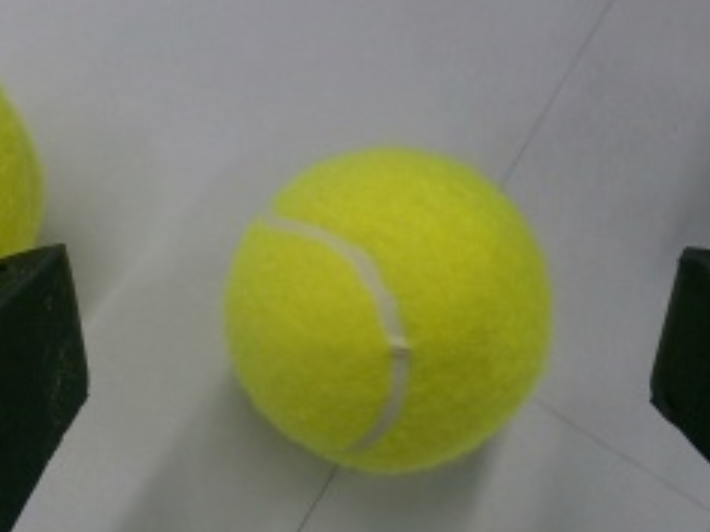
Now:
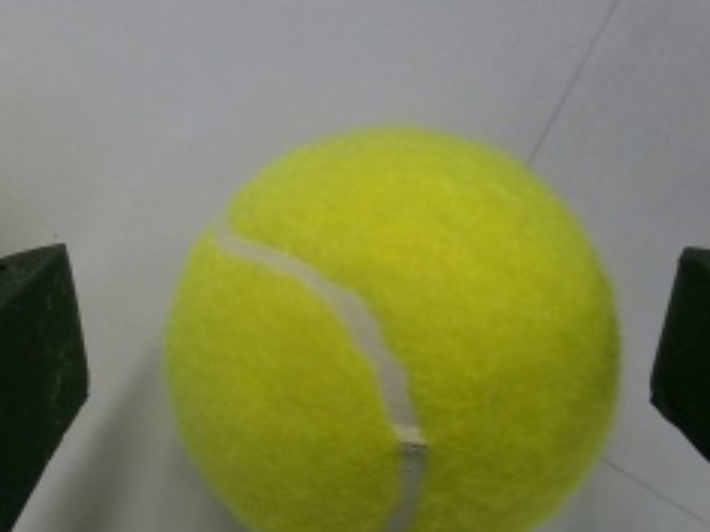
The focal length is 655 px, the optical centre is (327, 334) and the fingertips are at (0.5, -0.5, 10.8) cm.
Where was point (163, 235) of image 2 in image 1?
[213, 236]
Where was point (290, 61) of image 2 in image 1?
[312, 103]
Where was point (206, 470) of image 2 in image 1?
[255, 384]
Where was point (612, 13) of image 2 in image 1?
[571, 69]
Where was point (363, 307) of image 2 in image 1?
[368, 258]
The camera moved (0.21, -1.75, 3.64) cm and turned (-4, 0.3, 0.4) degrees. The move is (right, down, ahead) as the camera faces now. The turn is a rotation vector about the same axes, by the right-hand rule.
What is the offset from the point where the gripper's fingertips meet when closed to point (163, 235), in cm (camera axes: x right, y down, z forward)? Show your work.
In image 1: (213, 236)
Lens distortion: small
With the camera's turn undone = (213, 236) rotated by (4, -0.3, -0.4) degrees = (207, 189)
Shift in y = 189 − 235 = -46 px
Pixels from centre = 189 − 334 = -145 px
Depth = (focal length × move down − pixels from centre × move ahead) / shift = (655 × (-1.75) − (-145) × 3.64) / (-46) = (-1146.25 − (-527.8)) / (-46) = -618.45 / (-46) = 13.4 cm
Right of the camera = (x − centre x) × depth / focal length = (163 − 327) × 13.4 / 655 = -3.4 cm
Down from the camera = (y − centre y) × depth / focal length = (235 − 334) × 13.4 / 655 = -2.0 cm
From the fingertips = (right, down, depth) − fingertips = (-3.4, -2.0, 13.4) − (0.5, -0.5, 10.8) = (-3.9, -1.5, 2.6) cm
If I closed now, would that point be between the fingertips? no
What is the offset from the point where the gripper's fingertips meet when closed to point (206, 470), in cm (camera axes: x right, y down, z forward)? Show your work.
In image 1: (255, 384)
Lens distortion: small
With the camera's turn undone = (255, 384) rotated by (4, -0.3, -0.4) degrees = (252, 339)
Shift in y = 339 − 470 = -131 px
Pixels from centre = 339 − 334 = 5 px
Depth = (focal length × move down − pixels from centre × move ahead) / shift = (655 × (-1.75) − 5 × 3.64) / (-131) = (-1146.25 − 18.2) / (-131) = -1164.45 / (-131) = 8.9 cm
Right of the camera = (x − centre x) × depth / focal length = (206 − 327) × 8.9 / 655 = -1.6 cm
Down from the camera = (y − centre y) × depth / focal length = (470 − 334) × 8.9 / 655 = 1.8 cm
From the fingertips = (right, down, depth) − fingertips = (-1.6, 1.8, 8.9) − (0.5, -0.5, 10.8) = (-2.1, 2.3, -1.9) cm
If I closed now, would that point be between the fingertips? maybe
